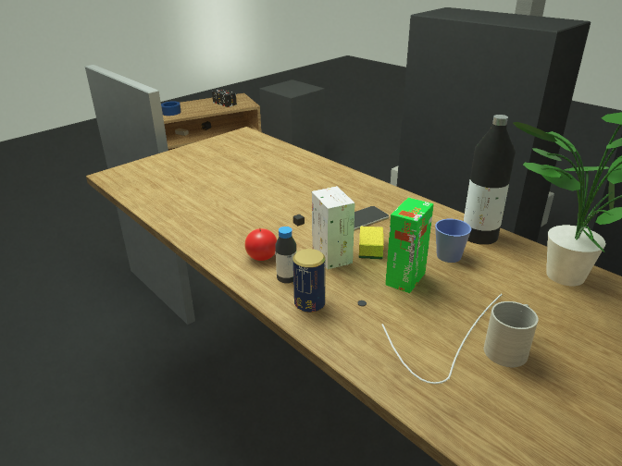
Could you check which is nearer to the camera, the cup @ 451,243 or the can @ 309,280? can
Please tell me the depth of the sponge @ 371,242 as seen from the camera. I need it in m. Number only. 1.27
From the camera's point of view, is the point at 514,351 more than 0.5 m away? Yep.
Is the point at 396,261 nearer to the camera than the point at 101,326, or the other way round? point at 396,261
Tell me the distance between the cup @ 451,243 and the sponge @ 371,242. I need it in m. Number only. 0.18
